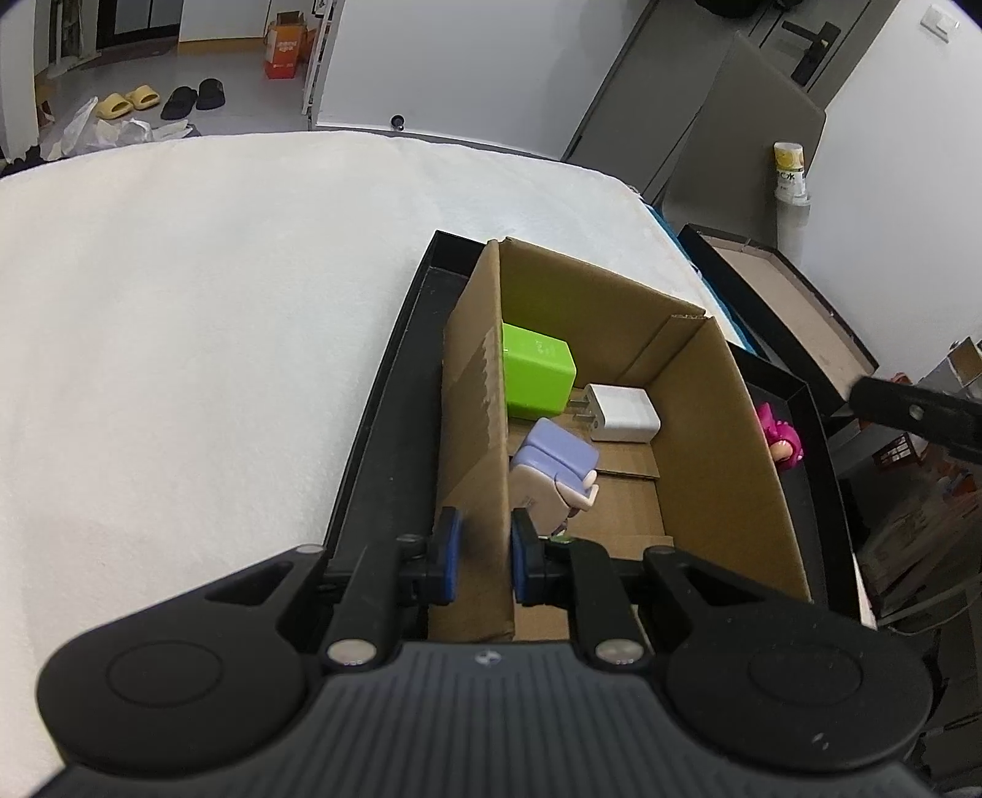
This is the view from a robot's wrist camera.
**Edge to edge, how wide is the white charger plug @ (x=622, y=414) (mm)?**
36 mm.

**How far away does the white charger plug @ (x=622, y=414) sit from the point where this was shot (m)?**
0.280 m.

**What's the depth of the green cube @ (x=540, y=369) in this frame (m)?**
0.239 m.

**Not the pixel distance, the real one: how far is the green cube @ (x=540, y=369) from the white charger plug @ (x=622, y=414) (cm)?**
7.4 cm.

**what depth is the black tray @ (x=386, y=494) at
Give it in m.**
0.236 m.

